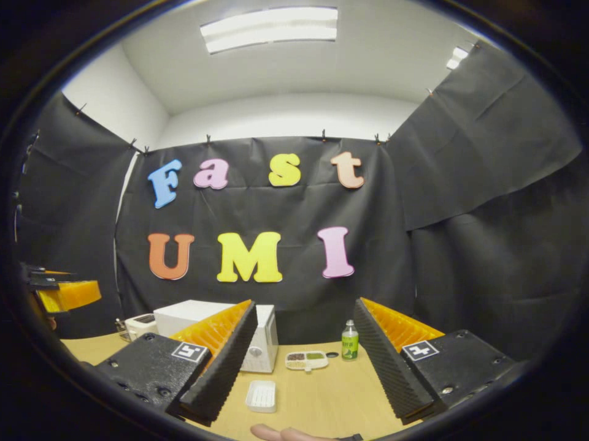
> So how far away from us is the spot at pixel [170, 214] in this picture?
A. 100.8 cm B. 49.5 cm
A
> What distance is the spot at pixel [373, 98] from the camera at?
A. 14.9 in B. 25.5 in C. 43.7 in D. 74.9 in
D
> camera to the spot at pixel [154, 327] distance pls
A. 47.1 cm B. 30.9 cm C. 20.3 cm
A
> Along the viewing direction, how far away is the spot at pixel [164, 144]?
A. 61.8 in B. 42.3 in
A
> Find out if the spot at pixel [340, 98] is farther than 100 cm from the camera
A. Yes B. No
A
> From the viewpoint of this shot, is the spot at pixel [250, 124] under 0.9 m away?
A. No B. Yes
A
